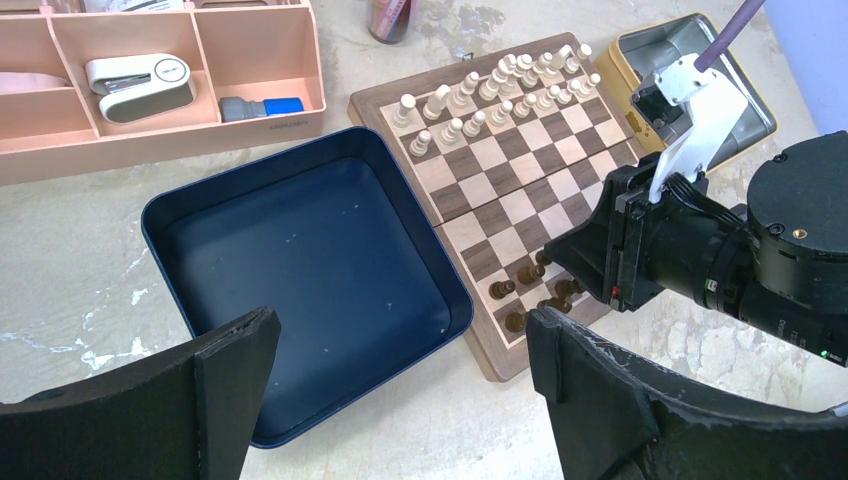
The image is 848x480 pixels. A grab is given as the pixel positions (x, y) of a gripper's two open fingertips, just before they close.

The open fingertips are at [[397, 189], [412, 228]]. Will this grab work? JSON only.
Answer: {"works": false, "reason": "too_narrow"}

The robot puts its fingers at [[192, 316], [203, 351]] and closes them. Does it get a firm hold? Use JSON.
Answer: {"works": false, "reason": "finger_hits_object"}

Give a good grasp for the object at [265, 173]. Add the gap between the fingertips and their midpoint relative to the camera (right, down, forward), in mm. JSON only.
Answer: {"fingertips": [[179, 342], [216, 324]], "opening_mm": 25, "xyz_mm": [-159, 61, 293]}

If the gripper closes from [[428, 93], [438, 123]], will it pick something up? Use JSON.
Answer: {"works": true}

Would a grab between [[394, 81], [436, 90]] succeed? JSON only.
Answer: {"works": false, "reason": "slips"}

